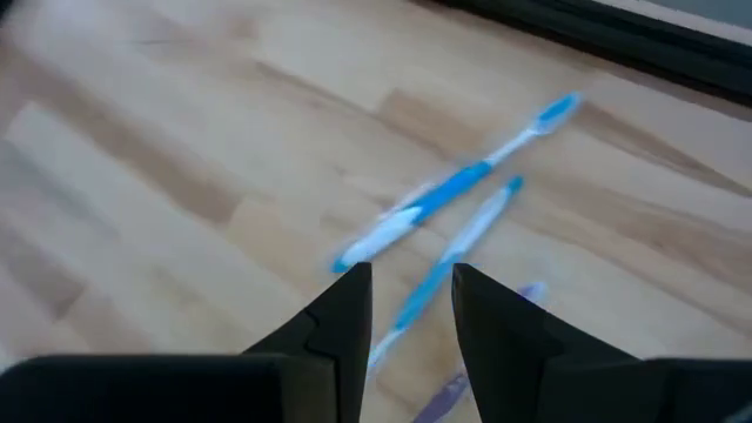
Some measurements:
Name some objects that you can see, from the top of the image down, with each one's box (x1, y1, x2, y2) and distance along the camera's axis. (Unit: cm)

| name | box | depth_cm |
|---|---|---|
| blue toothbrush | [331, 93, 580, 273] | 24.1 |
| blue toothbrush | [368, 176, 524, 377] | 23.1 |

